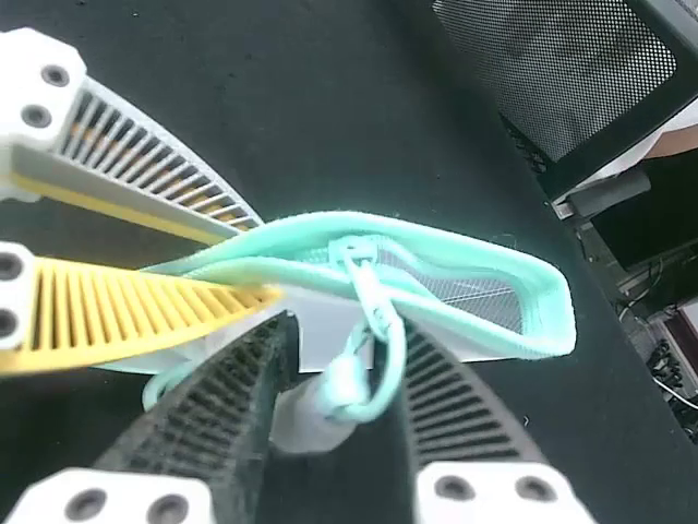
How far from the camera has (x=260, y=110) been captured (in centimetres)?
40.9

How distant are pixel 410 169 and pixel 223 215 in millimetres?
328

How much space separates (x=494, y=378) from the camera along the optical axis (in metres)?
0.398

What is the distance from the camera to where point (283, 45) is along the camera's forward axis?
0.449m

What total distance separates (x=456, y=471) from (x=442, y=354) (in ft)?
0.112

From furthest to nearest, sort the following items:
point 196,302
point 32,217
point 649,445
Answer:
point 649,445 → point 32,217 → point 196,302

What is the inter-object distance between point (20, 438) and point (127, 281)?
0.209 metres

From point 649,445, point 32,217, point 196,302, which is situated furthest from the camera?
point 649,445

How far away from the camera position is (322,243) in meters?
0.140

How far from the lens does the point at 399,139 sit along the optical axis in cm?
45.8

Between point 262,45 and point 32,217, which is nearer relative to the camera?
point 32,217

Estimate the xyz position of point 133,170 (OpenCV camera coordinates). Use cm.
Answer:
(-5.2, -2.1, 12.5)

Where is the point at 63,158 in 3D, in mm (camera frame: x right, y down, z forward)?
(-62, -22, 111)

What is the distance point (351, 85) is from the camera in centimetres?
46.2

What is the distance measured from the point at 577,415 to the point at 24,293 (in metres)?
0.428

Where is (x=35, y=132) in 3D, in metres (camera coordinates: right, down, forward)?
(-0.065, -0.026, 0.105)

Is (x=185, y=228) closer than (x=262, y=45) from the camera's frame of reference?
Yes

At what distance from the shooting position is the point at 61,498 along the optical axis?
0.239 feet

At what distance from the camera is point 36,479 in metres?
0.256

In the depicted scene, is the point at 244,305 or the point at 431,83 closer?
the point at 244,305

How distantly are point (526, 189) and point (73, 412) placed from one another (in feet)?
1.405

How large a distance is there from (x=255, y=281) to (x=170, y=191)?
33mm

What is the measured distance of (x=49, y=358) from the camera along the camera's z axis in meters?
0.098
